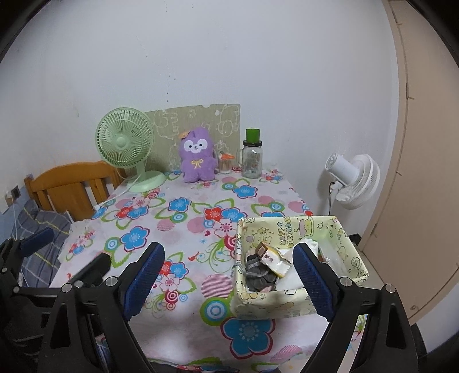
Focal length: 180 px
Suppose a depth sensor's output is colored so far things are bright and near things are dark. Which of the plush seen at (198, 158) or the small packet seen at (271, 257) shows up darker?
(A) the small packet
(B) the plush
A
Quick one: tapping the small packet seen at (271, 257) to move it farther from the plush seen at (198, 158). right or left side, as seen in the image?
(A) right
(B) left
B
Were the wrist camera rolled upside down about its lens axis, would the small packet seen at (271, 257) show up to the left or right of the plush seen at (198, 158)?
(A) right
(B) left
B
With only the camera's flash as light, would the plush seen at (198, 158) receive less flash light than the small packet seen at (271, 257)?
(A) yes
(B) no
A
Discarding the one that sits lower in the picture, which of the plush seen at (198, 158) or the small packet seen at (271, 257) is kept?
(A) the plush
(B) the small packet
A
